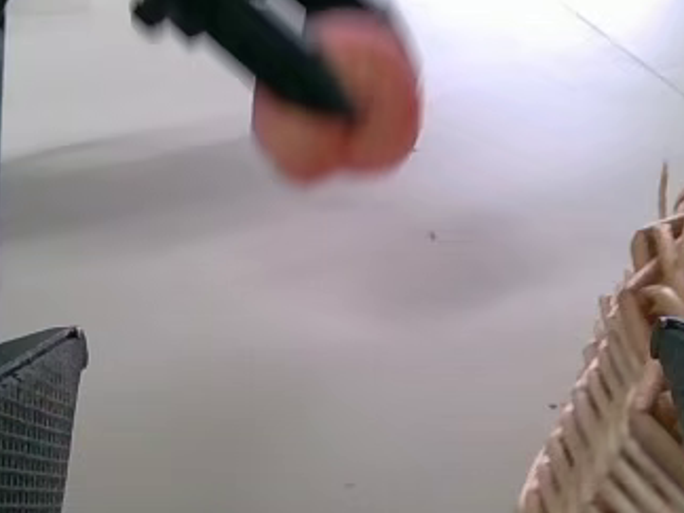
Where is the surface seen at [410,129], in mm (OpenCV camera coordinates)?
(24, -44, 299)

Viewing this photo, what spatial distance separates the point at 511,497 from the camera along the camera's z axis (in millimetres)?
260

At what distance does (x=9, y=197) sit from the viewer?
0.40m

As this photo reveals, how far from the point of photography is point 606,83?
53.9 centimetres

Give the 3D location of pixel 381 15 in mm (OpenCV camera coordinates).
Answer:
(14, -90, 320)

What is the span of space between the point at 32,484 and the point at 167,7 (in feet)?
0.72

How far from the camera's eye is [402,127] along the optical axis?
0.30m

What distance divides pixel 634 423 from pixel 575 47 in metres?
0.47

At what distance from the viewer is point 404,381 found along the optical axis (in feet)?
0.98

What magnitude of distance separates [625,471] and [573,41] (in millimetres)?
479

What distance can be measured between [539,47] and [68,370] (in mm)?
539

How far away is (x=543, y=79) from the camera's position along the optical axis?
1.774ft

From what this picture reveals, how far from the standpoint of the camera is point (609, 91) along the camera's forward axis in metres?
0.53

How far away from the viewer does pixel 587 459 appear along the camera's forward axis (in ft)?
0.62

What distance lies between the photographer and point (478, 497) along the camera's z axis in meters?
0.26

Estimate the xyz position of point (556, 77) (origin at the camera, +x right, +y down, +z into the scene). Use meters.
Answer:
(0.134, -0.112, 0.542)

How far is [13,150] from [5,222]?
7.0cm
